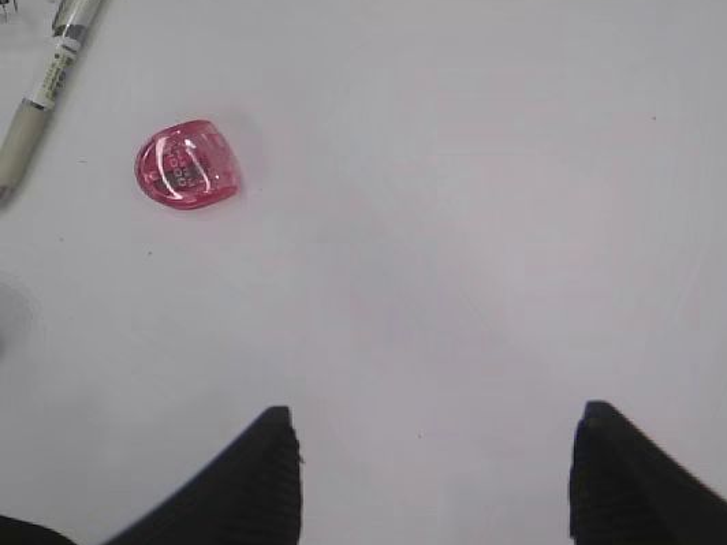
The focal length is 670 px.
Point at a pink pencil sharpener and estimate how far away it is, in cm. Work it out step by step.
Location: (186, 165)
Opposite edges: (140, 183), (231, 152)
Apparent size = sqrt((231 - 140)^2 + (183 - 152)^2) = 96 px
Real size: about 4.2 cm
Distance = focal length * real size / apparent size = 670 * 4.2 / 96 = 29.3 cm
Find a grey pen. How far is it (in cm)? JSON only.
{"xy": [19, 131], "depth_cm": 30.0}
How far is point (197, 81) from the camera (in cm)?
32.1
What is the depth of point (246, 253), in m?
0.325
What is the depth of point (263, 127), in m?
0.325
